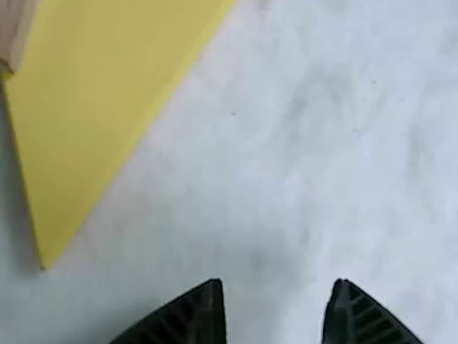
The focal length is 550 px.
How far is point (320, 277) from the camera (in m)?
0.132
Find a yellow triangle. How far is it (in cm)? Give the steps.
Position in the image: (126, 15)
Endpoints: (34, 22), (158, 107)
Span in the image = √((158 - 34)² + (107 - 22)²) = 150 px
Real span ≈ 3.2 cm
Distance from the camera = focal length × real span / span in the image = 550 × 3.2 / 150 = 11.7 cm
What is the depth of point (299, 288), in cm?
13.1
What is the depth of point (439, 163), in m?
0.141
